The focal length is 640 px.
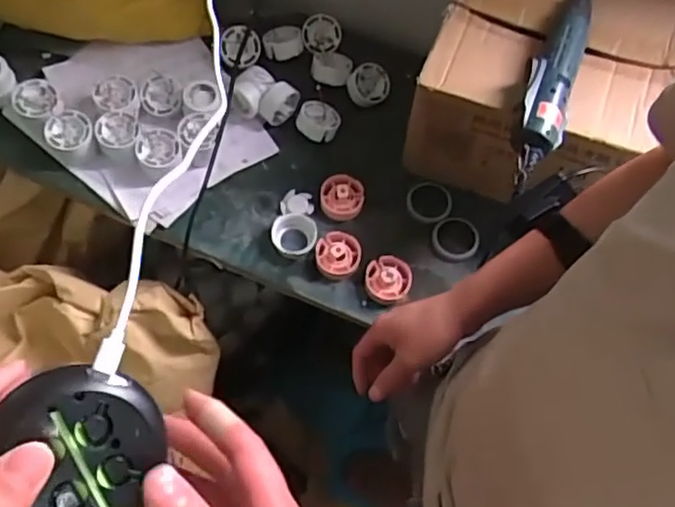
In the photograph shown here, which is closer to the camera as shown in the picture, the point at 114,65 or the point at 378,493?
the point at 114,65

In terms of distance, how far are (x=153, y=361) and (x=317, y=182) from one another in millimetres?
320

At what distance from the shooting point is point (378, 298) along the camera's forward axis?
77.1 cm

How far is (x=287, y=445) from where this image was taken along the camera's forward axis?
108.3 cm

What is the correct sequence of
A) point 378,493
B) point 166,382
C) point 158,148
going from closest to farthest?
point 158,148 < point 166,382 < point 378,493

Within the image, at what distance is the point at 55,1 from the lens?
77.0cm

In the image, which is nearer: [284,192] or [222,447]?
[222,447]

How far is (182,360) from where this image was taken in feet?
2.841

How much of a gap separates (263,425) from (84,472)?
0.843 meters

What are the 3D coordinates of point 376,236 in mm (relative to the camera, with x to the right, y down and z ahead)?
(48, -21, 793)

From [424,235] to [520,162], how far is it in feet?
0.691

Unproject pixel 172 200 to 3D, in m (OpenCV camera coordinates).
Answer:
(-0.206, -0.065, 0.796)

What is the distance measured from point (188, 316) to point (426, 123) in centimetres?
39.7

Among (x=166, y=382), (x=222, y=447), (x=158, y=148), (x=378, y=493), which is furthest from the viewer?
(x=378, y=493)

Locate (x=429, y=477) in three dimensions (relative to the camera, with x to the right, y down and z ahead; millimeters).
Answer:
(75, 183, 523)

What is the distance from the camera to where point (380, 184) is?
82.4cm

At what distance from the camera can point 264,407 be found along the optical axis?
109.0cm

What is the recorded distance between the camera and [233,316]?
1222 millimetres

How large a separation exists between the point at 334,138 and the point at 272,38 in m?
0.164

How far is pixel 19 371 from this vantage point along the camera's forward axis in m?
0.299

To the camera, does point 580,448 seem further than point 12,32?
No

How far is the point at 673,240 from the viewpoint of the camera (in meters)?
0.287

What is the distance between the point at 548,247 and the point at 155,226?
18.48 inches
